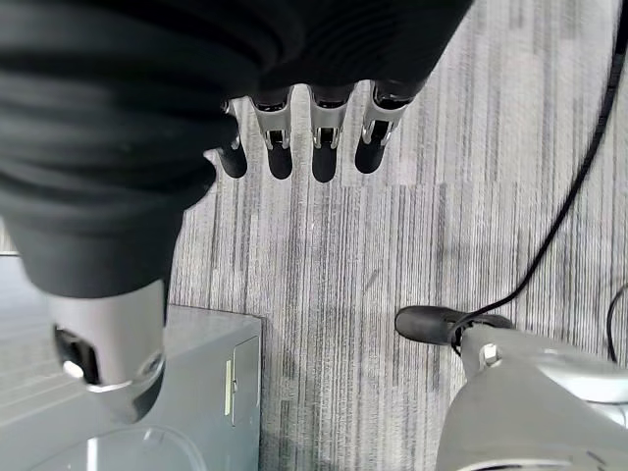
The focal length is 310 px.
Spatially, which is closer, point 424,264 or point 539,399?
point 539,399

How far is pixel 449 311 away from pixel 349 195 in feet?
0.906

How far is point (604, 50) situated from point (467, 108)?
227 mm

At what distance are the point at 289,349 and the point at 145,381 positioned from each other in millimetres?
594

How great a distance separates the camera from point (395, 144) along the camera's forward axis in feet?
1.928

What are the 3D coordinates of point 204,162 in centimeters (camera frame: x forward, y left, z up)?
(6.2, 1.9, 1.8)

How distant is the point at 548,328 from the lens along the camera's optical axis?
1.709 feet

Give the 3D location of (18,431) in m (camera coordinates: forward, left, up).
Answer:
(0.251, 0.232, -0.149)

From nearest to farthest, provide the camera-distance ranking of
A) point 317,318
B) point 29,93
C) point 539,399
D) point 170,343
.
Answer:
point 29,93, point 539,399, point 170,343, point 317,318

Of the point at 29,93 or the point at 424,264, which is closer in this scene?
the point at 29,93

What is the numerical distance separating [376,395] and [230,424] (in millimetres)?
275

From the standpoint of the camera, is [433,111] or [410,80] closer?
[410,80]

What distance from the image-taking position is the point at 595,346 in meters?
0.501

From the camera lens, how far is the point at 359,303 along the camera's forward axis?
0.602m

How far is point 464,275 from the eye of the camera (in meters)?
0.553

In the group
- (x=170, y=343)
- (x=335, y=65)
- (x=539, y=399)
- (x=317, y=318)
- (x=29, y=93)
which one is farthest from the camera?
(x=317, y=318)

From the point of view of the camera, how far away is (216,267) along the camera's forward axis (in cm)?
71.1

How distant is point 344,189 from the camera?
610 millimetres

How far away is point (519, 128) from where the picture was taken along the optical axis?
0.537 m

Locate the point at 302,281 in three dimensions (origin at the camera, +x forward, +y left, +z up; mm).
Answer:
(636, -8, -62)

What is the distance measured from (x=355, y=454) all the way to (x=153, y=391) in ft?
2.140

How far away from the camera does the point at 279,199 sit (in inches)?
25.66

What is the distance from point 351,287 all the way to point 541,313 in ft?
1.048
